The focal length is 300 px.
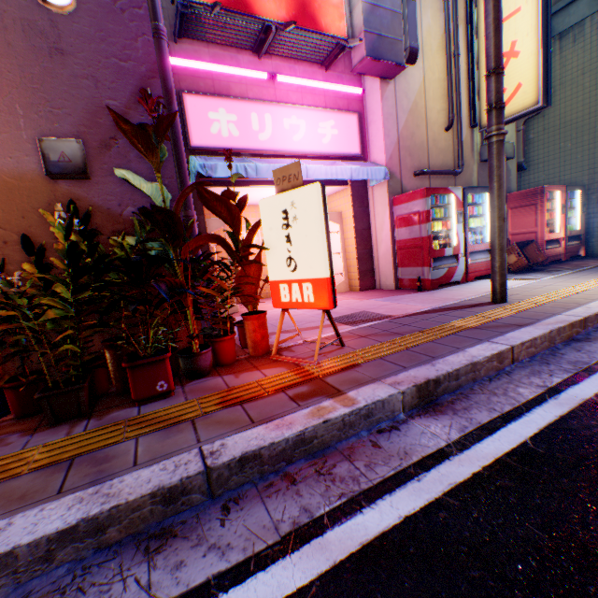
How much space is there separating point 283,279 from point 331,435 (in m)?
1.71

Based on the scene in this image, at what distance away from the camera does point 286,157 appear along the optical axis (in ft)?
20.1

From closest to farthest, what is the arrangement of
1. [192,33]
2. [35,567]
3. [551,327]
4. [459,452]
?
[35,567] < [459,452] < [551,327] < [192,33]

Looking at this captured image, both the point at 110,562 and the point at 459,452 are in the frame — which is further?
the point at 459,452

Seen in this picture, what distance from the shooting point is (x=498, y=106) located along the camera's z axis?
405cm

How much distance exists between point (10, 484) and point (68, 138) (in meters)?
2.73

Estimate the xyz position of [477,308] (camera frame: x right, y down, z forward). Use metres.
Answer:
(2.56, 0.14, 4.28)

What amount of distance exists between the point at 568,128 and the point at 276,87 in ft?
29.6

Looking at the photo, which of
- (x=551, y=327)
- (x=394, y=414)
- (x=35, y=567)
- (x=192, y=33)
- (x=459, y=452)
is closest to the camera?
(x=35, y=567)

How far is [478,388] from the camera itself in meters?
2.45

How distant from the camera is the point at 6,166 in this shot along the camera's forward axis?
99.7 inches

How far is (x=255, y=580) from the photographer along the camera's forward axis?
1196 mm

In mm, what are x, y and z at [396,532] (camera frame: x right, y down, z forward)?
(434, 1036, 1328)

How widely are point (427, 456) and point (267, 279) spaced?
2.54m

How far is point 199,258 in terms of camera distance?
397 cm

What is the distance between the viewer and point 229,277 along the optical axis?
309 cm

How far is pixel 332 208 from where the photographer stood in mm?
7785

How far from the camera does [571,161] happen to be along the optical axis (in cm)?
896

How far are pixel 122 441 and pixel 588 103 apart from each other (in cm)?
1304

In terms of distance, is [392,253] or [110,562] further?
[392,253]

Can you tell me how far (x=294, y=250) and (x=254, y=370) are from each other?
1249mm

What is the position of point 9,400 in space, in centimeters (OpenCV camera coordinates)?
(-236, 83, 244)
